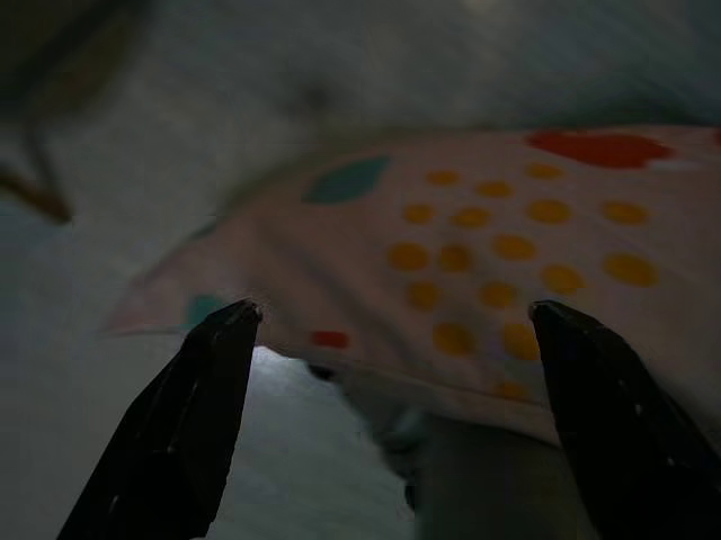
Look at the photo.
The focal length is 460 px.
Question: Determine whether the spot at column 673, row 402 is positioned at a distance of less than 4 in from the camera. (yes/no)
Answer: yes

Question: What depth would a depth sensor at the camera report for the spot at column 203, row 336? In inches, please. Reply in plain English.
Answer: Depth: 3.4 in.

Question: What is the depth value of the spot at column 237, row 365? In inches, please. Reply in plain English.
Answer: 3.8 in, roughly.

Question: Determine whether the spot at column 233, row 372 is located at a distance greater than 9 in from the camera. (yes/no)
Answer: no

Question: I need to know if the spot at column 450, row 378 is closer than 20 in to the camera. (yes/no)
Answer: yes

